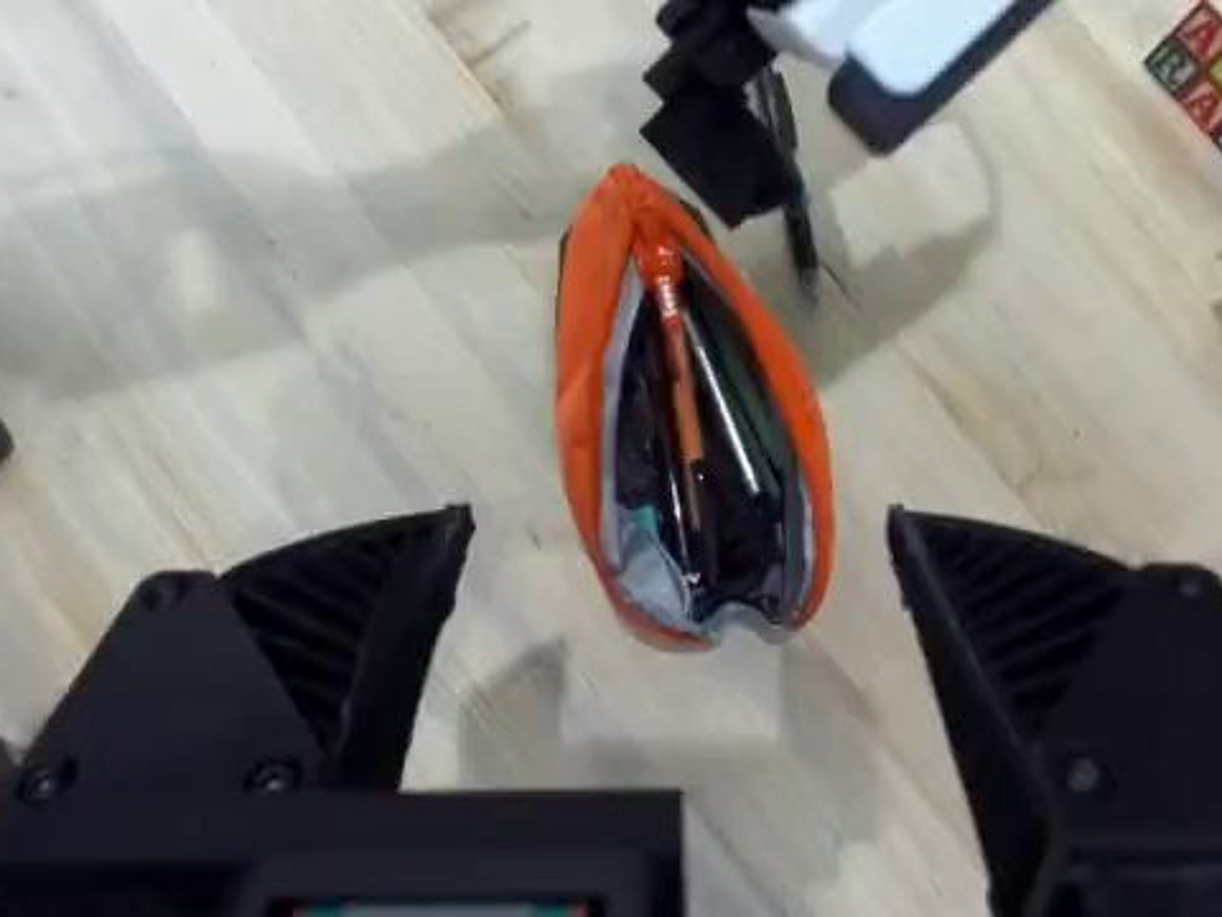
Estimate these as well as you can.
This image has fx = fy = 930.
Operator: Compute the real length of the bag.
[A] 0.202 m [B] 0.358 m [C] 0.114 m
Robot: A
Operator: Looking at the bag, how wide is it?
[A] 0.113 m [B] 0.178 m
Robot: A
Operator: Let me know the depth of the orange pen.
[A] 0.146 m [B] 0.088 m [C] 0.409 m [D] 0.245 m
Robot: C
